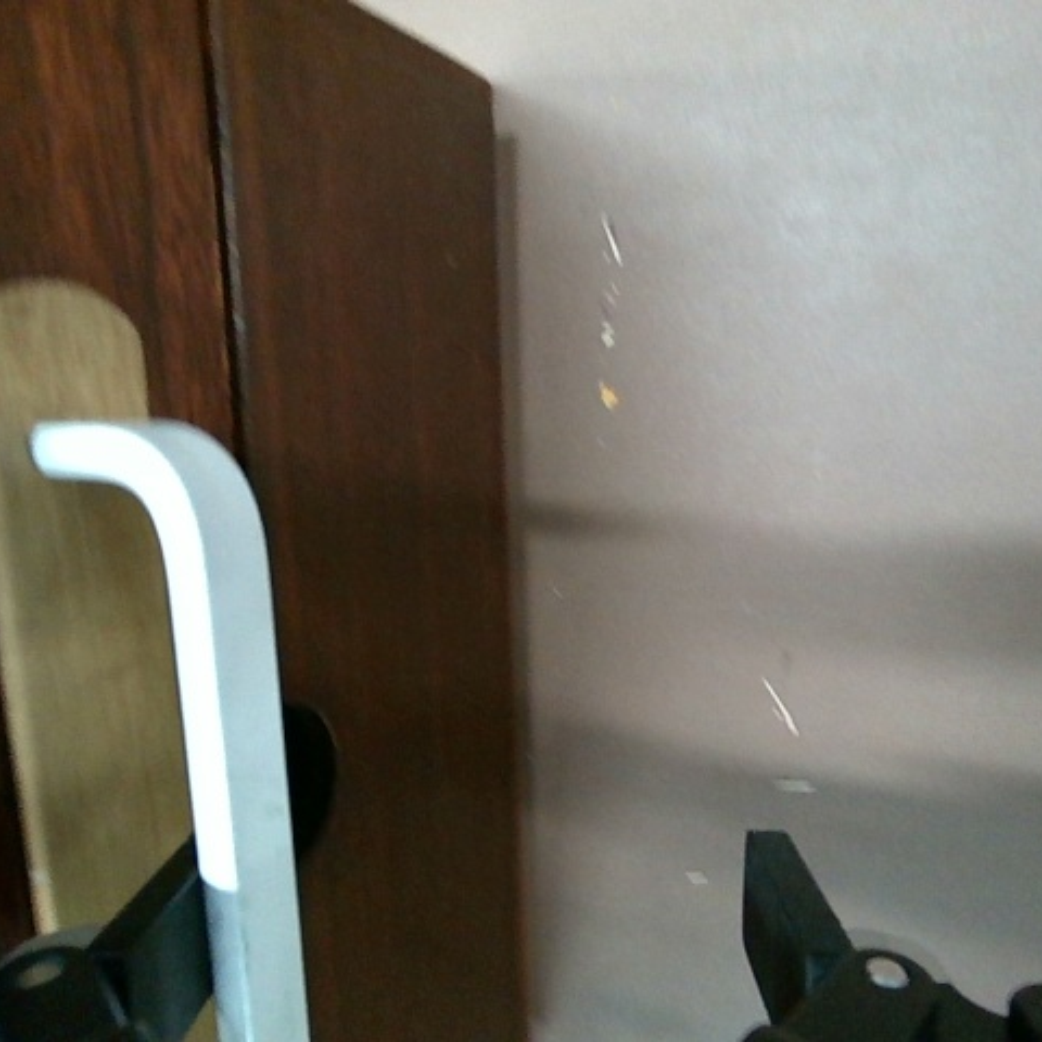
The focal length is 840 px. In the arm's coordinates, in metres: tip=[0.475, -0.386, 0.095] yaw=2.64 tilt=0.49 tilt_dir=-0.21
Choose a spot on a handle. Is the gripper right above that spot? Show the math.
Handle: pixel (176, 467)
Spot straight below the gripper: (670, 668)
Gap right in the picture ≈ -0.020 m
Gap up in the picture ≈ 0.082 m
Picture right, in the arm's axes = (cos(yaw), sin(yaw)) = (cos(2.64), sin(2.64)) = (-0.877, 0.481)
Picture up, in the arm's axes = (-sin(yaw), cos(yaw)) = (-0.481, -0.877)
Move = gap right × picture right + gap up × picture up = -0.020 × (-0.877, 0.481) + 0.082 × (-0.481, -0.877) = (-0.022, -0.082) m
New position = tip + move = (0.475, -0.386) + (-0.022, -0.082) = (0.453, -0.468) m
Length of the move = √((-0.022)² + (-0.082)²) = 0.085 m
Lined up (within 0.02 m)? 0.085 ≥ 0.02, so no
